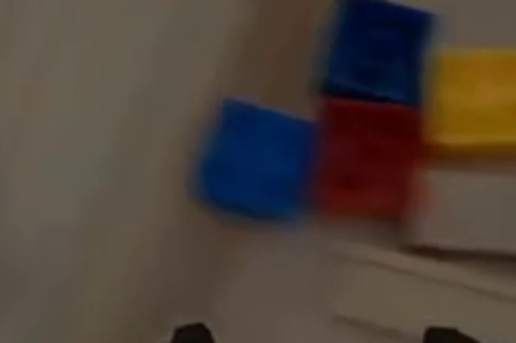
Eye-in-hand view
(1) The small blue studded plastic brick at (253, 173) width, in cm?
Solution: 3.3
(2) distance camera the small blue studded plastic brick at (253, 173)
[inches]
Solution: 9.1
